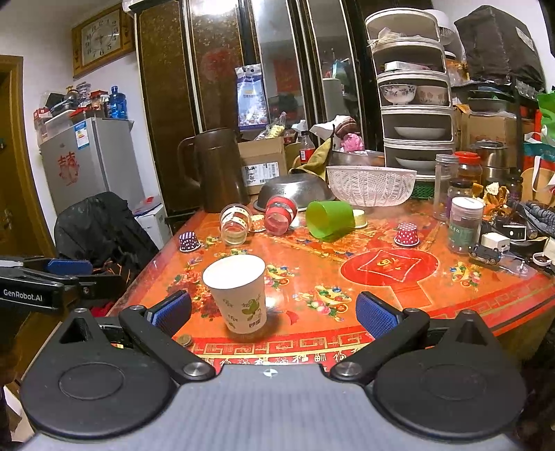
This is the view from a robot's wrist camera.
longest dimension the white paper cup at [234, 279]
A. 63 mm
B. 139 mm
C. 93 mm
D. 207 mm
C
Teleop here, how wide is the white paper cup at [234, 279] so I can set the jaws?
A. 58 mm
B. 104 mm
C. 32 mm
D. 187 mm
A
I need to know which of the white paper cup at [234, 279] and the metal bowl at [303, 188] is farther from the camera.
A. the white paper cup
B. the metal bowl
B
